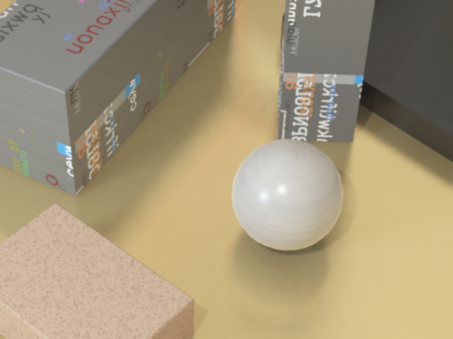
From where the camera stands, is the spot at pixel (185, 46) or the ball at (287, 194) closer? the ball at (287, 194)
Estimate how far from the lens the spot at pixel (1, 4) is. A rough figure will do. 698 mm
Could you tell me how far apart the ball at (287, 194) and the spot at pixel (185, 46) really are? A rough figure will do. 162 mm
